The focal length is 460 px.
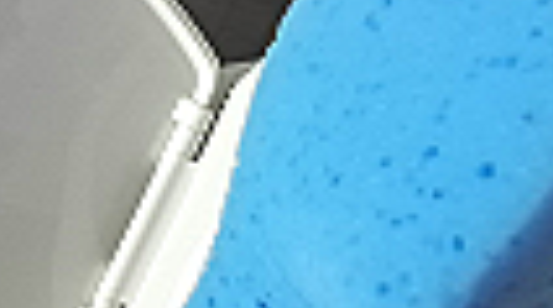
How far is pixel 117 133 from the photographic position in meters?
0.344

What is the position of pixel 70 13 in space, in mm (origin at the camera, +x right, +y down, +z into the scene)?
(-133, -92, 304)

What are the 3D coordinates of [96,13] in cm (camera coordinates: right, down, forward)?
(-12.0, -9.4, 31.2)

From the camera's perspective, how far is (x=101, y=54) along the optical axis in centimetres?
32.2

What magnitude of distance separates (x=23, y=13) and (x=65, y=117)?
0.071m

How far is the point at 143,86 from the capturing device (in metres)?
0.343

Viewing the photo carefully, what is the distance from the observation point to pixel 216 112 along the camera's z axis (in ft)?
1.187

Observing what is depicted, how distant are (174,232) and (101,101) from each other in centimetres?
11.0

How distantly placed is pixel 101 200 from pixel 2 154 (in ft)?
0.241

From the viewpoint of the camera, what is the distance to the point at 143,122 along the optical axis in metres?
0.351

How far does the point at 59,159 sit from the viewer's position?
1.085 ft

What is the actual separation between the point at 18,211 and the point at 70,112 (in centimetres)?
7.9

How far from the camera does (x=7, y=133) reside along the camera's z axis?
1.015 feet

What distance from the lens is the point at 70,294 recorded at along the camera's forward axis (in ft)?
1.190

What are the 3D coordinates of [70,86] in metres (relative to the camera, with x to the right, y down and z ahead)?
(-0.140, -0.046, 0.320)

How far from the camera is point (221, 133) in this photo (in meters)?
0.351

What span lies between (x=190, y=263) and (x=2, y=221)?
13.1cm
